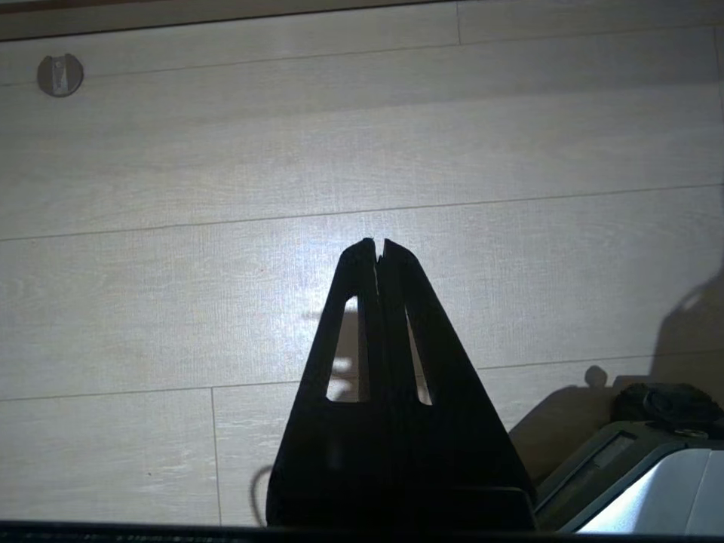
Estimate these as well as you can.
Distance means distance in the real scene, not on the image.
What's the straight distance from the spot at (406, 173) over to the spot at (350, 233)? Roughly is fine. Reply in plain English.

That's roughly 10 centimeters.

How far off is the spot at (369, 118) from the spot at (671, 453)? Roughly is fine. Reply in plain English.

Roughly 45 centimeters in a straight line.

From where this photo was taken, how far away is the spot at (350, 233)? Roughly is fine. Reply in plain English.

I'd say 59 centimeters.

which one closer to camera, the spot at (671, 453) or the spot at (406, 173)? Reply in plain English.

The spot at (671, 453), it seems.

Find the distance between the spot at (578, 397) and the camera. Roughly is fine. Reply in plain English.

Around 58 centimeters.

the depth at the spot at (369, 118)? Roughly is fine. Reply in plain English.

The spot at (369, 118) sits about 60 centimeters away.

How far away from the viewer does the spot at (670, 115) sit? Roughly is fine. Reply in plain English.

The depth is 61 centimeters.

